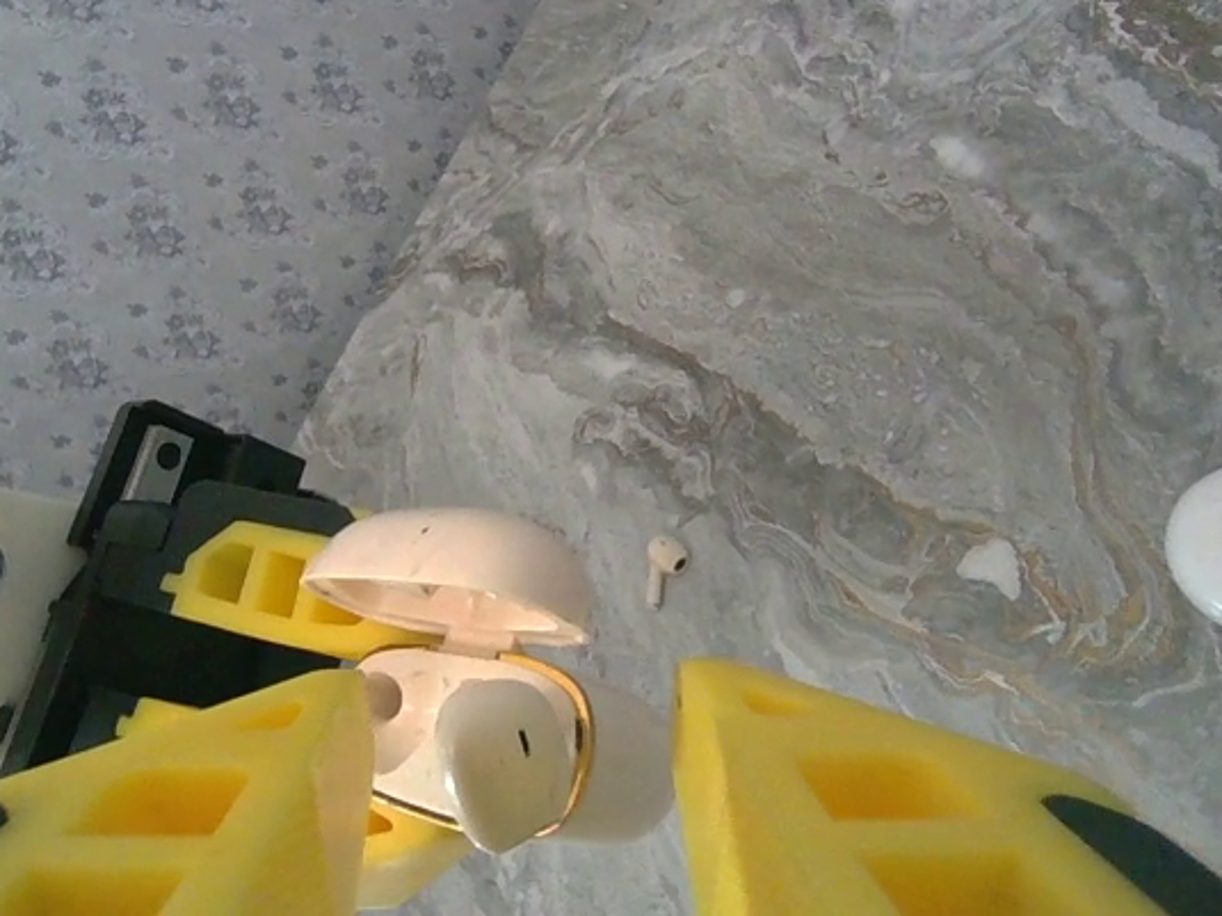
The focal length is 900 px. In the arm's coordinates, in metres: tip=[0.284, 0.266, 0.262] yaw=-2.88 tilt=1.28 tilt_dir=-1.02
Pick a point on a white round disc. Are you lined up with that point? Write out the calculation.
White round disc: at (1202, 540)
Spot straight below the gripper: below the picture
Gap right in the picture ≈ 0.053 m
Gap up in the picture ≈ 0.088 m
Picture right, in the arm's axes = (cos(yaw), sin(yaw)) = (cos(-2.88), sin(-2.88)) = (-0.966, -0.259)
Picture up, in the arm's axes = (-sin(yaw), cos(yaw)) = (0.259, -0.966)
Move = gap right * picture right + gap up * picture up = 0.053 * (-0.966, -0.259) + 0.088 * (0.259, -0.966) = (-0.028, -0.099) m
Goal = tip + move = (0.284, 0.266) + (-0.028, -0.099) = (0.256, 0.167) m
Distance to move = sqrt((-0.028)^2 + (-0.099)^2) = 0.103 m
Lined up (within 0.02 m)? 0.103 >= 0.02, so no
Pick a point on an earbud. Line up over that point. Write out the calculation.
Earbud: at (663, 551)
Spot straight below the gripper: below the picture
Gap right in the picture ≈ -0.133 m
Gap up in the picture ≈ 0.162 m
Picture right, in the arm's axes = (cos(yaw), sin(yaw)) = (cos(-2.88), sin(-2.88)) = (-0.966, -0.259)
Picture up, in the arm's axes = (-sin(yaw), cos(yaw)) = (0.259, -0.966)
Move = gap right * picture right + gap up * picture up = -0.133 * (-0.966, -0.259) + 0.162 * (0.259, -0.966) = (0.170, -0.122) m
Goal = tip + move = (0.284, 0.266) + (0.170, -0.122) = (0.454, 0.144) m
Distance to move = sqrt(0.170^2 + (-0.122)^2) = 0.209 m
Lined up before moving (within 0.02 m)? 0.209 >= 0.02, so no
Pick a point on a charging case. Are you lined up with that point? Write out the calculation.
Charging case: at (476, 579)
Spot straight below the gripper: below the picture
Gap right in the picture ≈ -0.015 m
Gap up in the picture ≈ 0.023 m
Picture right, in the arm's axes = (cos(yaw), sin(yaw)) = (cos(-2.88), sin(-2.88)) = (-0.966, -0.259)
Picture up, in the arm's axes = (-sin(yaw), cos(yaw)) = (0.259, -0.966)
Move = gap right * picture right + gap up * picture up = -0.015 * (-0.966, -0.259) + 0.023 * (0.259, -0.966) = (0.020, -0.018) m
Goal = tip + move = (0.284, 0.266) + (0.020, -0.018) = (0.304, 0.248) m
Distance to move = sqrt(0.020^2 + (-0.018)^2) = 0.027 m
Lined up (within 0.02 m)? 0.027 >= 0.02, so no
